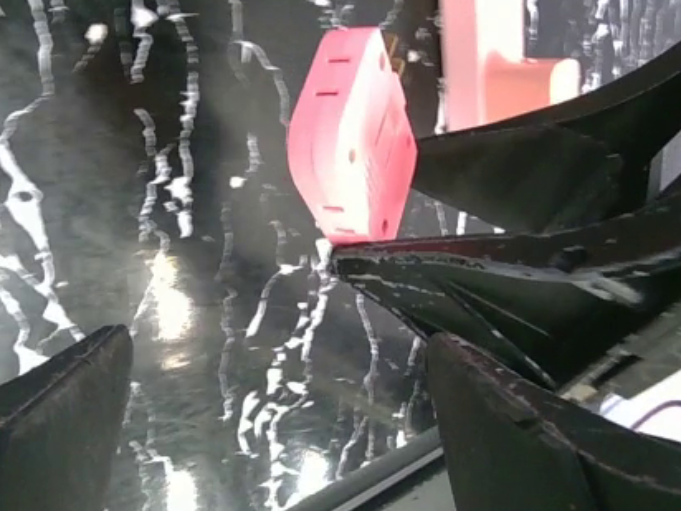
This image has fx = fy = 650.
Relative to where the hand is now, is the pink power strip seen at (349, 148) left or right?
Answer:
Right
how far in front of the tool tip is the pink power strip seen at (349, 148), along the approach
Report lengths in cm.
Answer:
6.3 cm
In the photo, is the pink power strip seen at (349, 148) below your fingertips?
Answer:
No
